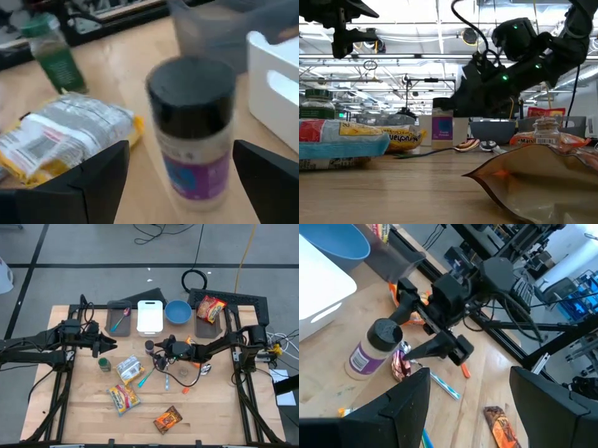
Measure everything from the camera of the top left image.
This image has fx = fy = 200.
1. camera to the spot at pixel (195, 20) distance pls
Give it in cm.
approximately 23.7 cm
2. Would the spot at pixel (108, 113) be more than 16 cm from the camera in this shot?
yes
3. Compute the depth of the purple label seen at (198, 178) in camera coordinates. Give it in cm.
approximately 12.0 cm
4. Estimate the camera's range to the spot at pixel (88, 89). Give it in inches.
approximately 12.4 in
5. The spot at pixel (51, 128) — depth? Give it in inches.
approximately 8.1 in
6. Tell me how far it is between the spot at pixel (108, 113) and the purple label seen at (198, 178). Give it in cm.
approximately 11.4 cm
